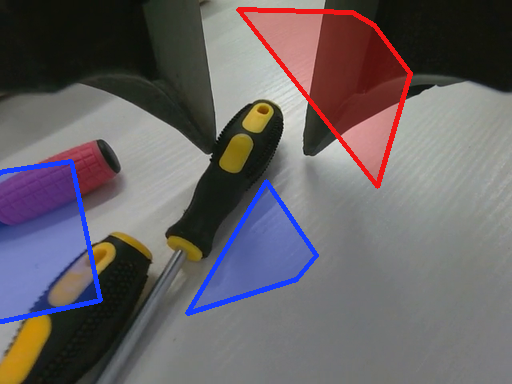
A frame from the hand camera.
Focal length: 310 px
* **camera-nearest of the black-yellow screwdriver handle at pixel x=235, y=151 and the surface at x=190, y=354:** surface at x=190, y=354
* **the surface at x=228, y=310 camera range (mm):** 105
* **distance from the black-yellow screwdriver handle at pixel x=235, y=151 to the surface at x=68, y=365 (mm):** 87
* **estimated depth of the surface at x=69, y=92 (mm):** 232
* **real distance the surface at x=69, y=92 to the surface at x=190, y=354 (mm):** 219
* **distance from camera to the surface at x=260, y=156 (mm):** 128
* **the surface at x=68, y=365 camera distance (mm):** 84
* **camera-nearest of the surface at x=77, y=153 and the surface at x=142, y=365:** surface at x=142, y=365
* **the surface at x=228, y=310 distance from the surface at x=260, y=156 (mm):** 60
